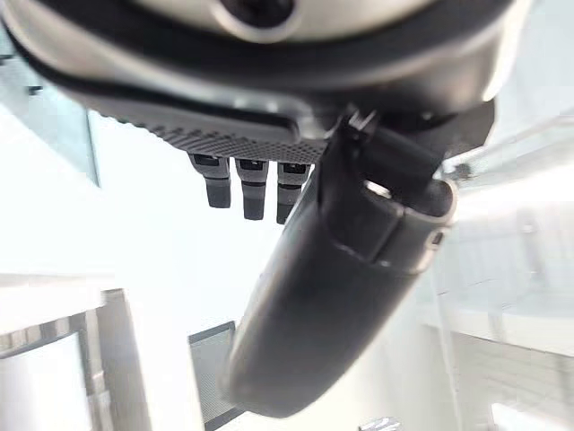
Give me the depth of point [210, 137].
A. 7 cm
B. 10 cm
A. 7 cm
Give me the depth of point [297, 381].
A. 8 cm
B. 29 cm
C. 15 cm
A. 8 cm
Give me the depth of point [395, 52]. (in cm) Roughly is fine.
5 cm.
